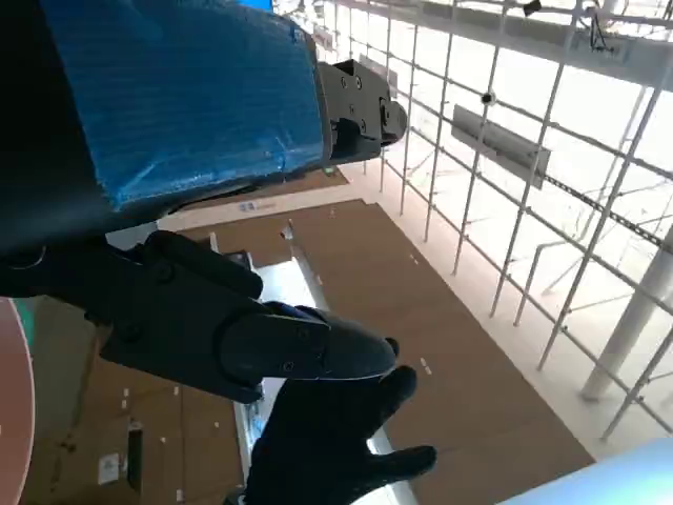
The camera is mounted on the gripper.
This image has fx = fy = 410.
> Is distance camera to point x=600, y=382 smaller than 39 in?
nope
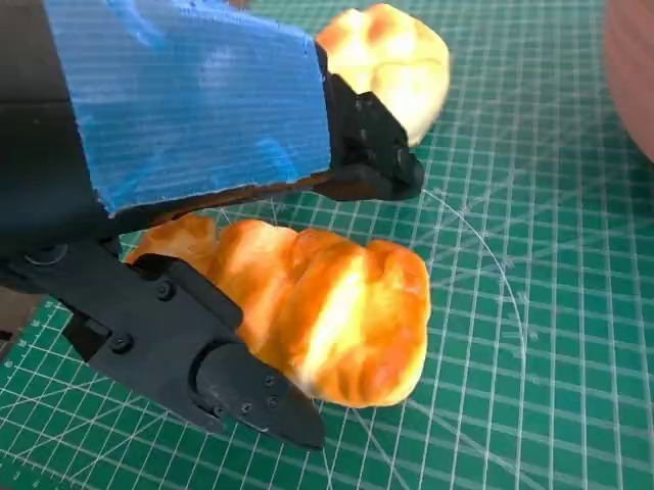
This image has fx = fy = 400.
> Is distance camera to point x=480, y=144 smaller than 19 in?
yep
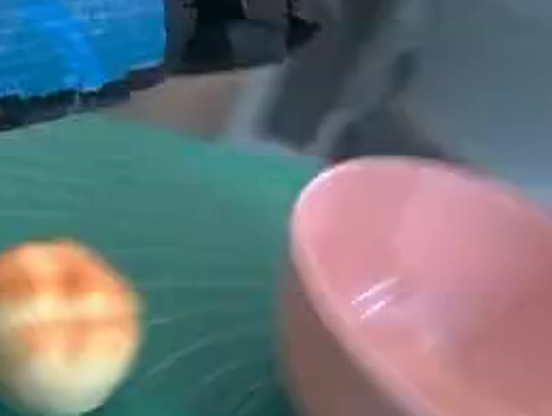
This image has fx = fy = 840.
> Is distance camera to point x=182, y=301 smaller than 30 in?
yep
